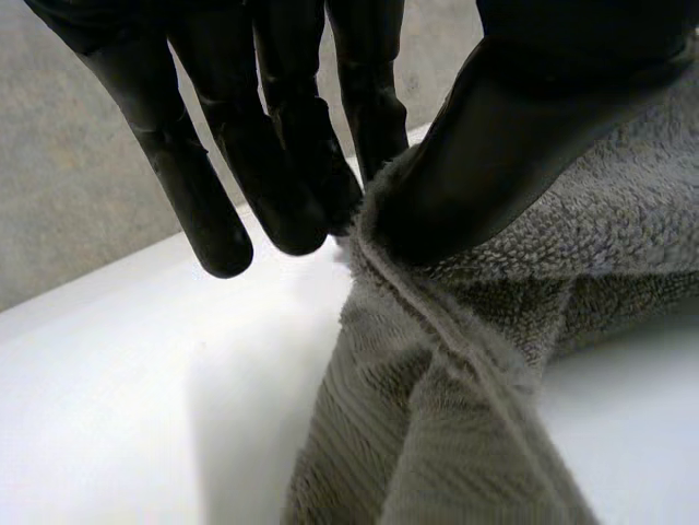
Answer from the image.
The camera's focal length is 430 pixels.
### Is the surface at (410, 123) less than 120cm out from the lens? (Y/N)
Y.

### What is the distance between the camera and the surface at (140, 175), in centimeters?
58.8cm from the camera.

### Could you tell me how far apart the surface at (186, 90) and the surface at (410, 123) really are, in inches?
Roughly 14.3in in a straight line.

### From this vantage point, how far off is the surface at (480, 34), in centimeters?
74.9cm, roughly.

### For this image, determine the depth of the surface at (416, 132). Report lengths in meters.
About 0.718m.

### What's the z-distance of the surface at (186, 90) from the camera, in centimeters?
Roughly 58.0cm from the viewpoint.

